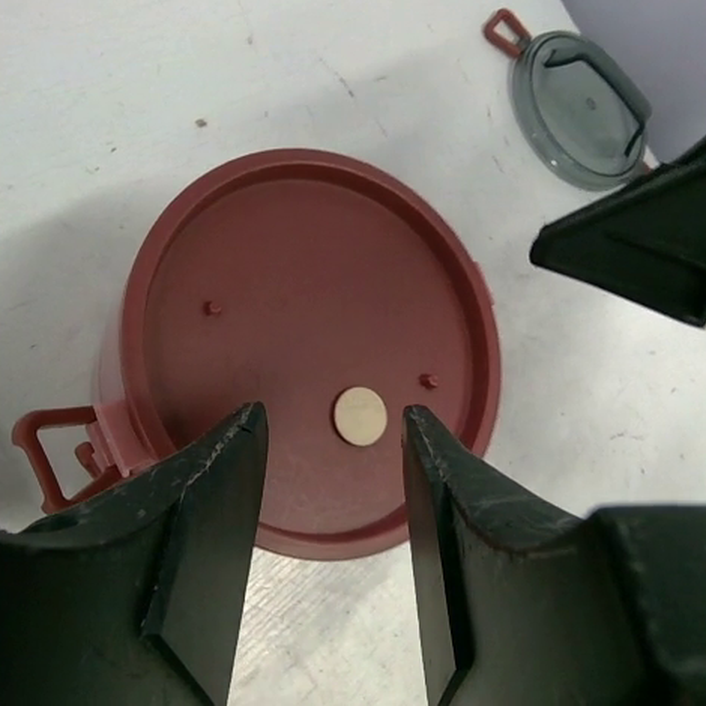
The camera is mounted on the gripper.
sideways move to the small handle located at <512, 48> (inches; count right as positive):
5.3
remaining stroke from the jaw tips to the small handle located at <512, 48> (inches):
16.5
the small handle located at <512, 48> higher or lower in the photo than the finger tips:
higher
